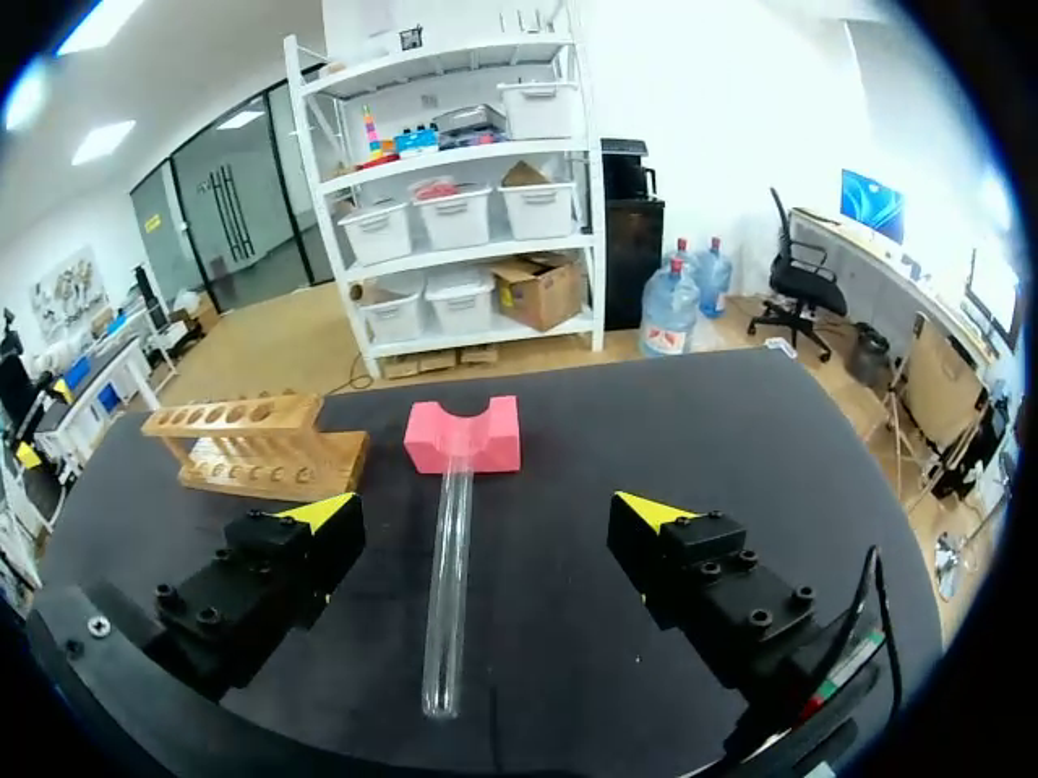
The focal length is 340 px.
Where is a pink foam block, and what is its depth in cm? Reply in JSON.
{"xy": [484, 438], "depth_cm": 23.5}
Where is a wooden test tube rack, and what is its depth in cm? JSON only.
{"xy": [257, 446], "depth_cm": 27.1}
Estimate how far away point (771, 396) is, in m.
0.27
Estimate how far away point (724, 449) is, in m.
0.23
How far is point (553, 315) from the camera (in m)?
1.53
